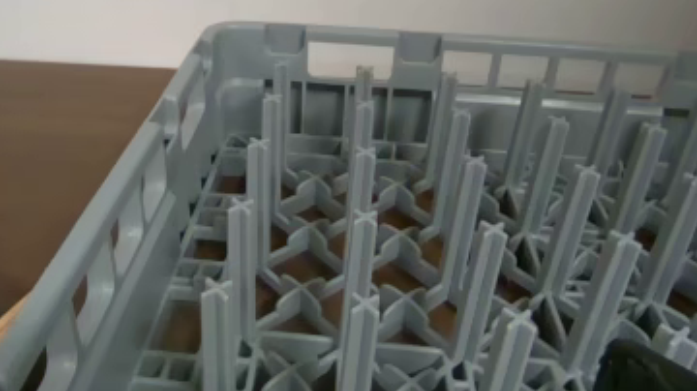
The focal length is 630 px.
<question>Is point (208, 97) nearer the camera than point (70, 364), or is it the reverse?</question>
<answer>Point (70, 364)</answer>
<question>Distance of point (361, 322) relative to point (260, 231)? Measure in centimeters. No need to be exact.</question>
<answer>About 13 centimeters</answer>
<question>Depth reading at point (250, 304)? Measure in centimeters. No need to be exact.</question>
<answer>About 31 centimeters</answer>
<question>How far from the camera would you say point (361, 322) is? Measure in centimeters. No need to be exact.</question>
<answer>About 24 centimeters</answer>
<question>Find the depth of point (583, 359). Measure in centimeters. No need to be exact.</question>
<answer>About 31 centimeters</answer>
<question>distance from camera to point (581, 130)? Measure in centimeters. No need to be exact.</question>
<answer>About 44 centimeters</answer>
<question>Let me know the depth of point (260, 231). Measure in centimeters. No need to be exact.</question>
<answer>About 36 centimeters</answer>
<question>I need the actual distance from point (208, 97) to point (583, 359), not the on-screen one. Measure in centimeters. No need to be exact.</question>
<answer>About 26 centimeters</answer>
